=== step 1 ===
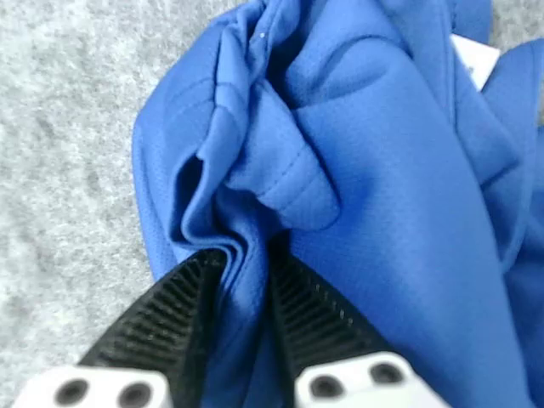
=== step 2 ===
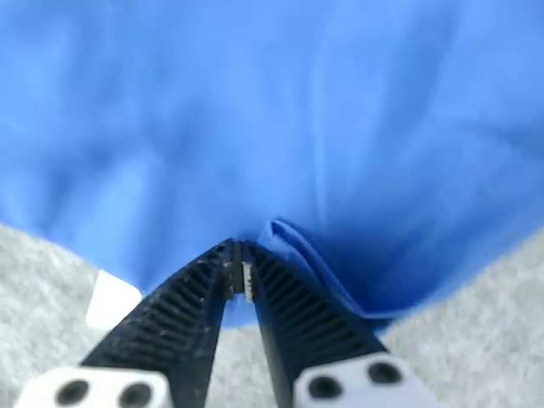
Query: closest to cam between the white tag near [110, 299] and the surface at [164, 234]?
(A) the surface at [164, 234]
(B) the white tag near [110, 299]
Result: A
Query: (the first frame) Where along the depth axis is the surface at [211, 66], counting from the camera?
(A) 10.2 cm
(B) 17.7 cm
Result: A
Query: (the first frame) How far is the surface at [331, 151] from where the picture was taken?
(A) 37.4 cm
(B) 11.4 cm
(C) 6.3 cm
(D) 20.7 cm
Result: B
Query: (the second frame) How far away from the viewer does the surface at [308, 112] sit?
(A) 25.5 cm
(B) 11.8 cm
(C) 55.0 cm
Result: B
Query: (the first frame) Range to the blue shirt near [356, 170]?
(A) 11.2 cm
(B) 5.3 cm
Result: A
